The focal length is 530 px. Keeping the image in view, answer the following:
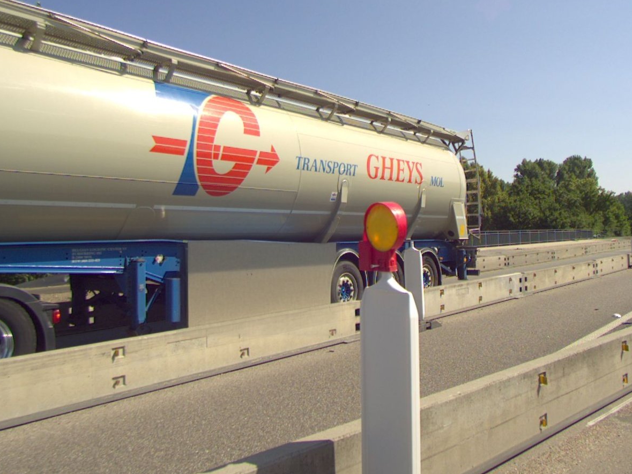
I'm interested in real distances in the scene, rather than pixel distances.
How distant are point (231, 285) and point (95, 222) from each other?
1887 millimetres

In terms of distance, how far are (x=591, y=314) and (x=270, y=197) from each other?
563cm

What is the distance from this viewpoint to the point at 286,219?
27.6ft

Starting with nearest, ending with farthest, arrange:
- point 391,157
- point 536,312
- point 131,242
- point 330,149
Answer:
point 131,242, point 330,149, point 536,312, point 391,157

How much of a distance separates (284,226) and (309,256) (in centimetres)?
68

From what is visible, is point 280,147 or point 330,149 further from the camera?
point 330,149

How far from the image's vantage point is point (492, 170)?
231 feet

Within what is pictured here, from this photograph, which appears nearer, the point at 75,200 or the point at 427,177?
the point at 75,200

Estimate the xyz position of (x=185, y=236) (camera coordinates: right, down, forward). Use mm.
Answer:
(-1809, -9, 7351)

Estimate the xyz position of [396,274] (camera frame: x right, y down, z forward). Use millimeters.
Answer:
(1519, 672, 10100)

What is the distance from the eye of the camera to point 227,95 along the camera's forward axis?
748cm

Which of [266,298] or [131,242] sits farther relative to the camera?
[266,298]

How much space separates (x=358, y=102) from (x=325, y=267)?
9.99 ft

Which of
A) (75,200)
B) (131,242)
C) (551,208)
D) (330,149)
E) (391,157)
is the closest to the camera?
(75,200)

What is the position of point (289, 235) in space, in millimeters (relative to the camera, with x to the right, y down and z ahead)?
(-453, -30, 8856)

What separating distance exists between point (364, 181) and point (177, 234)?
362 cm

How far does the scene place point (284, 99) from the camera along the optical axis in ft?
28.6

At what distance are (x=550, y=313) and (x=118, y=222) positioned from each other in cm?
717

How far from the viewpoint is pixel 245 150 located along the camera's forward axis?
730 cm

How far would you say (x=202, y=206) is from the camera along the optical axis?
710 centimetres

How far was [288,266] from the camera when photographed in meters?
7.86

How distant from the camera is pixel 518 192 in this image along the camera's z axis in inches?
3062

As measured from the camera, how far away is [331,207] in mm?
8959
